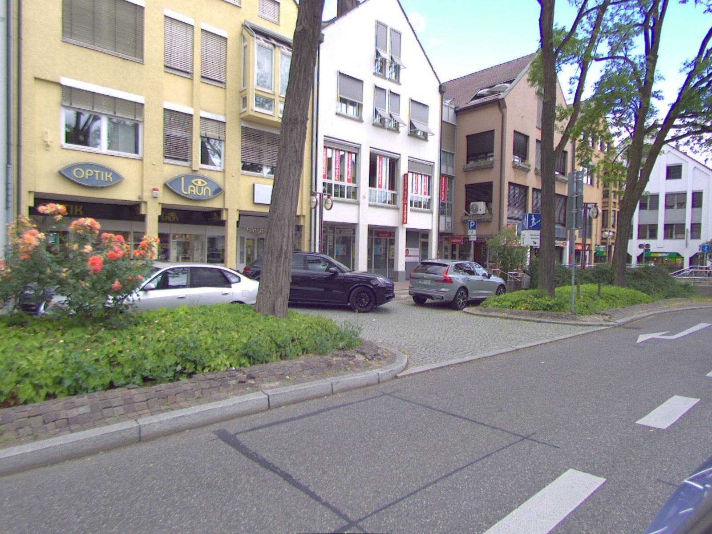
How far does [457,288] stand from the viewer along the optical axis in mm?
14903

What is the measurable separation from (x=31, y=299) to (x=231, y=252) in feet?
44.2

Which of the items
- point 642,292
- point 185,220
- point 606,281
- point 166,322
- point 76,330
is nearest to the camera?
point 76,330

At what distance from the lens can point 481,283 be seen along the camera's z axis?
16.0 meters

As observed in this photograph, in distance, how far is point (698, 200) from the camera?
52.8m

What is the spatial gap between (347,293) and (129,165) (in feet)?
30.6

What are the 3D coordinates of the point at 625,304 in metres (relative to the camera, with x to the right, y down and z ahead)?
(8.45, 1.12, 14.17)

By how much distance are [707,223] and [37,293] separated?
61150 millimetres

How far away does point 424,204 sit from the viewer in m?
28.3

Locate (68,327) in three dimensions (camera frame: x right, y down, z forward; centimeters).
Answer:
(-327, 66, 493)

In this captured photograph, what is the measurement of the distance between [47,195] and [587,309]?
17628 mm

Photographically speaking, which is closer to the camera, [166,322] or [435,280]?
[166,322]

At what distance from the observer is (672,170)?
5466 centimetres

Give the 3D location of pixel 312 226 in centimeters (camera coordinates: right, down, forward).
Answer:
(-210, -187, 2102)

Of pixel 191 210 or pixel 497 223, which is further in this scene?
pixel 497 223

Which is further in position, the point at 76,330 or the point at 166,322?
the point at 166,322

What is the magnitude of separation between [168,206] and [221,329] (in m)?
14.3

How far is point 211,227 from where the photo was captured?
66.9 feet

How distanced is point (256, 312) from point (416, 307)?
869cm

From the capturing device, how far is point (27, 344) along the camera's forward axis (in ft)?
14.3

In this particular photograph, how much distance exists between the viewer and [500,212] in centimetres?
2860

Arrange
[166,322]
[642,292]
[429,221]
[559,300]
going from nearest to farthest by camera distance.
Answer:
[166,322] < [559,300] < [642,292] < [429,221]

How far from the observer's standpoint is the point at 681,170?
54.2 m
